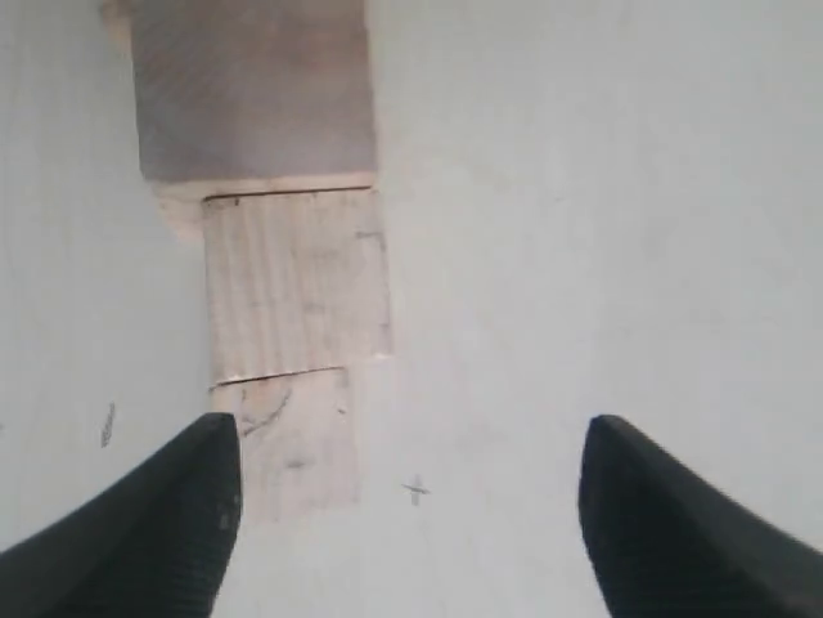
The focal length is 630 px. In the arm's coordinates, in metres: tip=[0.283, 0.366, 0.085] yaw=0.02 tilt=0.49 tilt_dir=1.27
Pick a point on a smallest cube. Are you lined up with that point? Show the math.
Smallest cube: at (298, 442)
Where the gripper would land: (352, 405)
Offset right in the image ≈ -0.019 m
Offset up in the image ≈ -0.006 m
Image right, in the arm's axes = (cos(yaw), sin(yaw)) = (cos(0.02), sin(0.02)) = (1.000, 0.020)
Image up, in the arm's axes = (-sin(yaw), cos(yaw)) = (-0.020, 1.000)
Move = offset right × image right + offset up × image up = -0.019 × (1.000, 0.020) + (-0.006) × (-0.020, 1.000) = (-0.019, -0.006) m
Target = tip + move = (0.283, 0.366) + (-0.019, -0.006) = (0.264, 0.360) m
Length of the move = √((-0.019)² + (-0.006)²) = 0.01992 m
Lined up (within 0.02 m)? 0.01992 < 0.02, so yes
